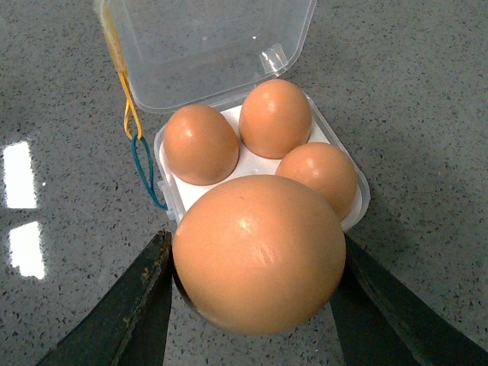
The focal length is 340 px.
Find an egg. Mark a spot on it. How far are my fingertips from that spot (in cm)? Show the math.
Where the fingertips would meet: at (241, 241), depth ≈ 10.0 cm
Egg: at (258, 255), depth ≈ 7.3 cm
Forward = object depth - fingertip depth = 7.3 - 10.0 = -2.7 cm
Right of the fingertips ≈ 0.2 cm
Down from the fingertips ≈ -0.3 cm
Straight-line distance = sqrt(forward^2 + right^2 + down^2) = sqrt((-2.7)^2 + 0.2^2 + (-0.3)^2) = 2.7 cm
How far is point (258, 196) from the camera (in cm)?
8.1
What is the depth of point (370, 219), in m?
0.21
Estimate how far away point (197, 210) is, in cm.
8.6
